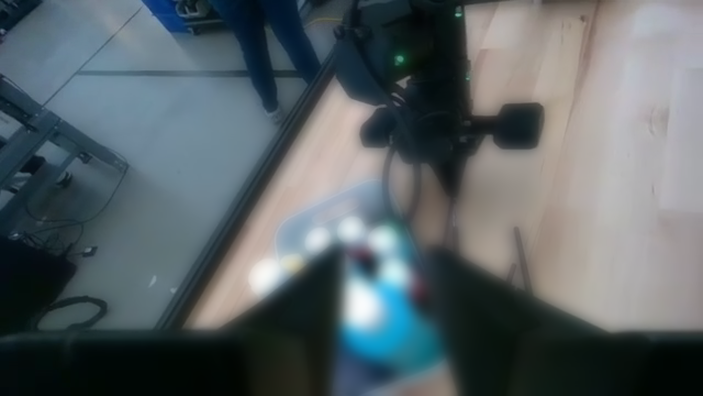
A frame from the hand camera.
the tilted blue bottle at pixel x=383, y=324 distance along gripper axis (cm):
9
